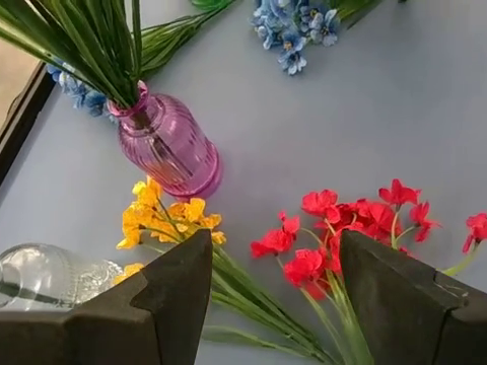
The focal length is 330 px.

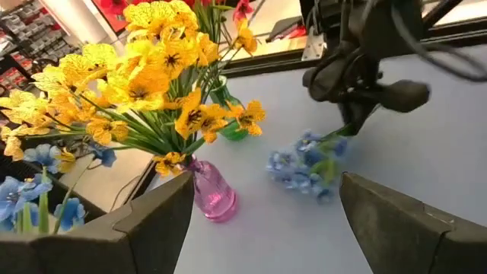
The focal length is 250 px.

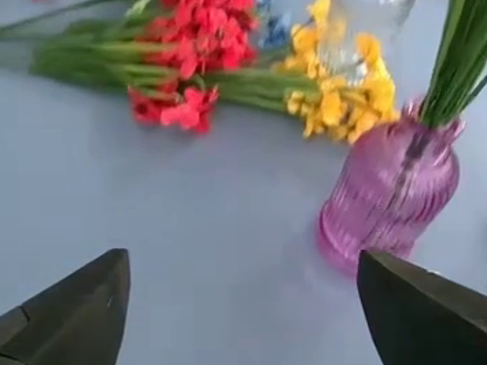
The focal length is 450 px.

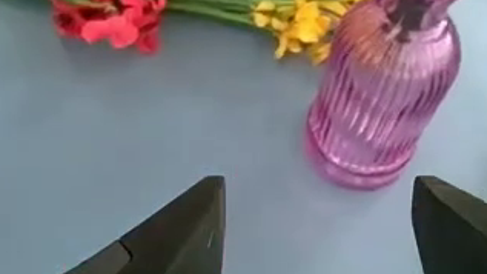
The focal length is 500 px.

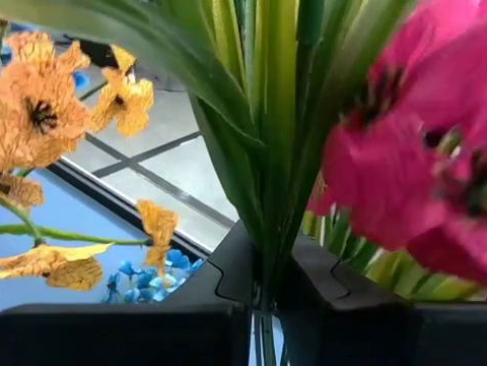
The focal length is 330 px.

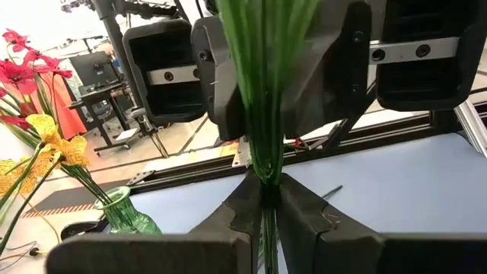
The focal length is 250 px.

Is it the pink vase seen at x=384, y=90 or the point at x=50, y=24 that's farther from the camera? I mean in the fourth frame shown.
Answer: point at x=50, y=24
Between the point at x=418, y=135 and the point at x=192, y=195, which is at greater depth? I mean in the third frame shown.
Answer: point at x=192, y=195
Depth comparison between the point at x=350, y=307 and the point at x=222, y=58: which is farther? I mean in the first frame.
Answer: point at x=222, y=58
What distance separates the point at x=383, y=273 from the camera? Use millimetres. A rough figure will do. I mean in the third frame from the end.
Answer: 251
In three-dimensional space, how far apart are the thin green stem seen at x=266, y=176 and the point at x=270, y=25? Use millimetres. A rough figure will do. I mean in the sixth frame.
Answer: 52
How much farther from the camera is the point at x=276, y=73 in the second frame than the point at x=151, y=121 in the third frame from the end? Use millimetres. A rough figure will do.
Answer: 366
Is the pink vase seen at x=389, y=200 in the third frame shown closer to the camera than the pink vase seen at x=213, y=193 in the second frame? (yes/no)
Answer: yes
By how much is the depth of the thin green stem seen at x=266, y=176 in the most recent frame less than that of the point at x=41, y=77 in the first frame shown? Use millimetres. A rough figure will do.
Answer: 316
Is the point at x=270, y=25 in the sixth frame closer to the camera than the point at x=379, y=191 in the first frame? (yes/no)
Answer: yes
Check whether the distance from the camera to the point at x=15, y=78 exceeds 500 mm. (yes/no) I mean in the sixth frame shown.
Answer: no
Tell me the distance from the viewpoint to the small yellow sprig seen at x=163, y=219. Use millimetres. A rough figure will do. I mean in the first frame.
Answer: 283
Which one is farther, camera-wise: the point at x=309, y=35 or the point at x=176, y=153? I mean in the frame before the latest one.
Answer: point at x=176, y=153
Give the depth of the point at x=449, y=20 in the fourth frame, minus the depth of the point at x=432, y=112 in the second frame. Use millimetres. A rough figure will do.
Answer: -211
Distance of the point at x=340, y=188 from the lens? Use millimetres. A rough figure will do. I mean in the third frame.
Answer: 274
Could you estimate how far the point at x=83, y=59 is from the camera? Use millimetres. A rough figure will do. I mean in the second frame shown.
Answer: 147
